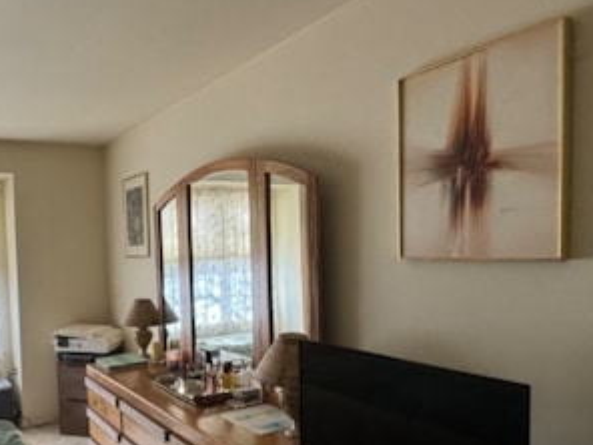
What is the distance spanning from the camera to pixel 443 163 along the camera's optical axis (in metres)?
1.83

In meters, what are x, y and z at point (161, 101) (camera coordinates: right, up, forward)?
(-0.89, 0.76, 3.26)

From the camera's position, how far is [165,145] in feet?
11.3

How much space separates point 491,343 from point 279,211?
1014 millimetres

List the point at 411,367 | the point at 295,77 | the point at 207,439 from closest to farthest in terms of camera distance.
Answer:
1. the point at 411,367
2. the point at 207,439
3. the point at 295,77

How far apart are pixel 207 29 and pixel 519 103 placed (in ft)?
4.19

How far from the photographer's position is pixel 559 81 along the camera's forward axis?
1.57 meters

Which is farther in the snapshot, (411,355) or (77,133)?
(77,133)

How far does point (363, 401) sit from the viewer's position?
1.54 meters

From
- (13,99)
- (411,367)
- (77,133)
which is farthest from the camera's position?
(77,133)

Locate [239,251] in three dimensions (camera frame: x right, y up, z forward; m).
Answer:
(-0.31, -0.15, 2.57)

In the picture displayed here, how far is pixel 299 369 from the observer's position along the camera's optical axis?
1.81 metres

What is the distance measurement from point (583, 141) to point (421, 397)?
79 cm

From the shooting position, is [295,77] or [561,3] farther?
[295,77]

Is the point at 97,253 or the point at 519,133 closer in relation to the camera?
the point at 519,133

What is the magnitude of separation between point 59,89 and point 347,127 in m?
1.71

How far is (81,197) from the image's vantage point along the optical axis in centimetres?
430

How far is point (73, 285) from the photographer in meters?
4.21

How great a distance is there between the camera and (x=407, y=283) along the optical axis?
6.45 ft

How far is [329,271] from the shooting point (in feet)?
7.35

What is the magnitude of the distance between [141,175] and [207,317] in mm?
1426

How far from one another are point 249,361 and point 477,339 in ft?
3.81

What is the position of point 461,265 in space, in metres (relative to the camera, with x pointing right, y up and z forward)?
(0.50, -0.15, 1.81)
